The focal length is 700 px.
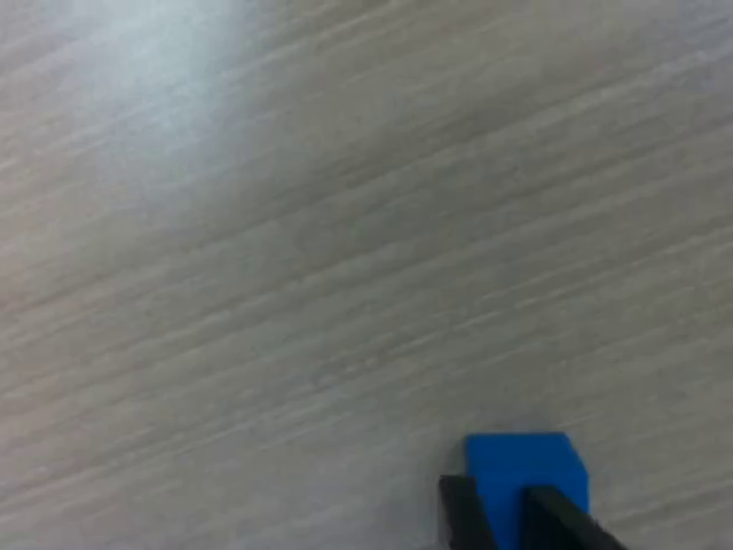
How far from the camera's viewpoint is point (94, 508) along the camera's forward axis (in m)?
0.194

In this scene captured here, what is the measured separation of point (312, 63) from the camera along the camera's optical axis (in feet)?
0.559

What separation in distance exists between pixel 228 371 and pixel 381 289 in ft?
0.152

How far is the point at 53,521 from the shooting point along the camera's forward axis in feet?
0.643

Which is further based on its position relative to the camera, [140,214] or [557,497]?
[140,214]

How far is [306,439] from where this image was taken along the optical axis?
18.7 centimetres

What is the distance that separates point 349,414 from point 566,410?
56mm

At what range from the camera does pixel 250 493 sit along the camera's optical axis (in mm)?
191

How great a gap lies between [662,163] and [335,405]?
0.332 ft

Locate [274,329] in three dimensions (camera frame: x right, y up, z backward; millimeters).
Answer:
(-24, -14, -182)

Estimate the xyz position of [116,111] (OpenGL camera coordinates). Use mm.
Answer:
(-62, 41, -176)

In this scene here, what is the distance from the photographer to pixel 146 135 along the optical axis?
17.6 centimetres

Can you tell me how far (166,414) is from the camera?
0.618ft

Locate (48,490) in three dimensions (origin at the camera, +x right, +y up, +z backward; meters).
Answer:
(-0.087, -0.059, -0.195)

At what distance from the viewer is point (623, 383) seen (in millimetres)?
179

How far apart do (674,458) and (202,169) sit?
0.141 m

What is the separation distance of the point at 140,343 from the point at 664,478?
0.141 metres

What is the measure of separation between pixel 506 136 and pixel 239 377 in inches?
3.62

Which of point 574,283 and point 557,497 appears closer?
point 557,497

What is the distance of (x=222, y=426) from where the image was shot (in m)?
0.188
